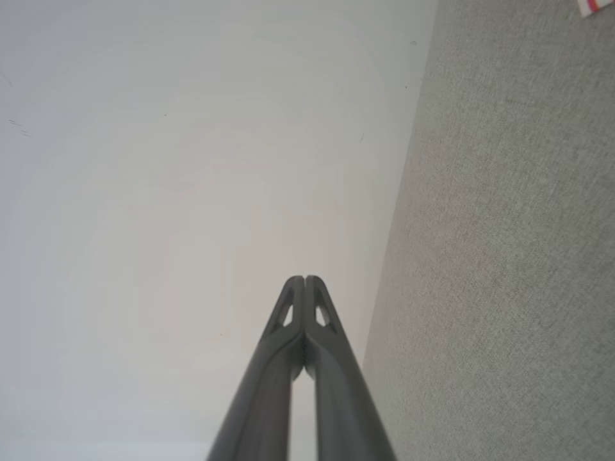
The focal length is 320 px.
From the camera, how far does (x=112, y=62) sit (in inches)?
17.11

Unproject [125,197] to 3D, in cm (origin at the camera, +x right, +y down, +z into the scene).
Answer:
(-28.9, -5.2, 49.9)

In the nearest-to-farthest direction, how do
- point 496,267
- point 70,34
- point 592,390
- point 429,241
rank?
point 592,390 → point 496,267 → point 429,241 → point 70,34

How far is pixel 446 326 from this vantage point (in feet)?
0.76

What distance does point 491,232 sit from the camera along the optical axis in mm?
189

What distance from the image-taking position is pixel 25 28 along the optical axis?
40.4 cm

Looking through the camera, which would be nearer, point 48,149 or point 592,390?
point 592,390

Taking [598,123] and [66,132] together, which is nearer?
[598,123]

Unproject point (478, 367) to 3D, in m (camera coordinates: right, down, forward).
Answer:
(0.108, 0.087, 0.194)

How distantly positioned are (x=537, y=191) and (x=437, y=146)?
112 mm

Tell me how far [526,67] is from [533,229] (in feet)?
0.28

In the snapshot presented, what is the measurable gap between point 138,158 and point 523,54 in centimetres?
48.2

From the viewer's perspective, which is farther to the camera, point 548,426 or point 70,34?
point 70,34

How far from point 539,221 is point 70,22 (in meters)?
0.56

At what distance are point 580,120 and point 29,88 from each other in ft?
1.96

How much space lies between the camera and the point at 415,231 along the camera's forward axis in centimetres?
29.3

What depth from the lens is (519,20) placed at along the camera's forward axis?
6.87 inches

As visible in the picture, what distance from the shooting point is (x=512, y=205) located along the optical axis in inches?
6.81

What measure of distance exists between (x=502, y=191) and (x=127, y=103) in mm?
483

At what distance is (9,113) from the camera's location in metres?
0.44

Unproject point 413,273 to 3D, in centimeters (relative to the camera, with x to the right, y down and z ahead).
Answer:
(10.0, 4.0, 29.6)

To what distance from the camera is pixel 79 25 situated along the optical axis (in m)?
0.41

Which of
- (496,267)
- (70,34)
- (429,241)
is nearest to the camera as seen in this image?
(496,267)
